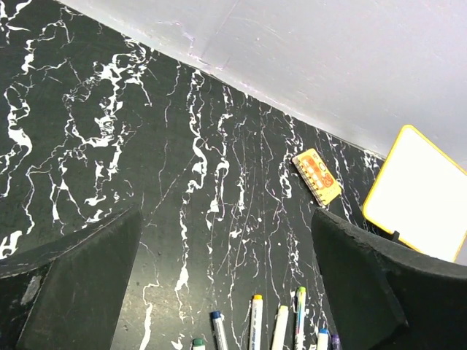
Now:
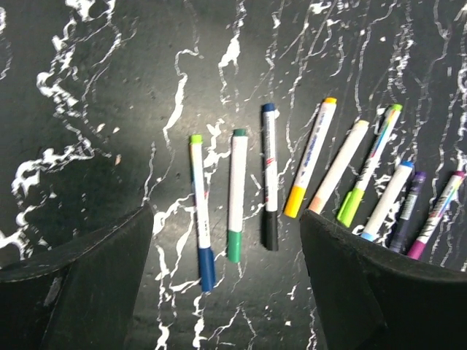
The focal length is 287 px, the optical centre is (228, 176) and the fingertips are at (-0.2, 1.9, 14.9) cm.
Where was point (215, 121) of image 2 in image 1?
[177, 337]
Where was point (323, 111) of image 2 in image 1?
[255, 307]
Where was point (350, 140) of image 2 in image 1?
[279, 323]
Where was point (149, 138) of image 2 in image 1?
out of view
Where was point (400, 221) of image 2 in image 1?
out of view
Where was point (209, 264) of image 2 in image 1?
out of view
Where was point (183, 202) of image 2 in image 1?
out of view
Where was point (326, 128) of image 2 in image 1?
[260, 320]
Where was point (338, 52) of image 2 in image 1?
[254, 259]
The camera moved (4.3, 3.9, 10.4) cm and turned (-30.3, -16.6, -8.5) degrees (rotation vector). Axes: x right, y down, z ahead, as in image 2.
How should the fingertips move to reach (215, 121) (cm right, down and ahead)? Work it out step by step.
Same point in image 1: (177, 337)
Lens distortion: small
Corrected for the turn = (177, 337) rotated by (30.3, 16.6, 8.5) degrees = (254, 168)
Shift in y = 168 - 121 = 47 px
Pixels from centre = 168 - 176 = -8 px
Depth = (focal length · move down - pixels from centre · move ahead) / shift = (287 · 3.9 - (-8) · 10.4) / 47 = (1119.3 - (-83.2)) / 47 = 1202.5 / 47 = 25.6 cm
Right of the camera = (x - centre x) · depth / focal length = (215 - 228) · 25.6 / 287 = -1.2 cm
Down from the camera = (y - centre y) · depth / focal length = (121 - 176) · 25.6 / 287 = -4.9 cm
Offset = (right, down, depth) - fingertips = (-1.2, -4.9, 25.6) - (-0.2, 1.9, 14.9) = (-1.0, -6.8, 10.7) cm
Would closing now pinch that exact spot? no
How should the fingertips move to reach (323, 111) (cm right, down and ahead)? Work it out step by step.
Same point in image 1: (255, 307)
Lens distortion: small
Corrected for the turn = (255, 307) rotated by (30.3, 16.6, 8.5) degrees = (330, 158)
Shift in y = 158 - 111 = 47 px
Pixels from centre = 158 - 176 = -18 px
Depth = (focal length · move down - pixels from centre · move ahead) / shift = (287 · 3.9 - (-18) · 10.4) / 47 = (1119.3 - (-187.2)) / 47 = 1306.5 / 47 = 27.8 cm
Right of the camera = (x - centre x) · depth / focal length = (323 - 228) · 27.8 / 287 = 9.2 cm
Down from the camera = (y - centre y) · depth / focal length = (111 - 176) · 27.8 / 287 = -6.3 cm
Offset = (right, down, depth) - fingertips = (9.2, -6.3, 27.8) - (-0.2, 1.9, 14.9) = (9.4, -8.2, 12.9) cm
Would closing now pinch that exact spot? no
